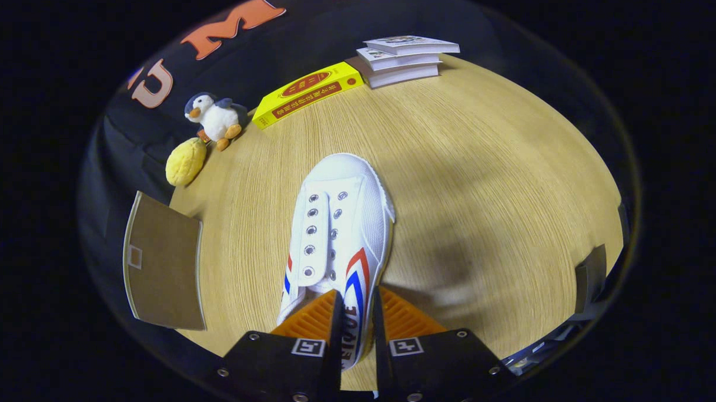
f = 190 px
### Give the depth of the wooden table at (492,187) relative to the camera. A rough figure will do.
about 17 cm

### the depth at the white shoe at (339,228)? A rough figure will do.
about 16 cm

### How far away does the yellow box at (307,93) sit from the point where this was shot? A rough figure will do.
about 34 cm

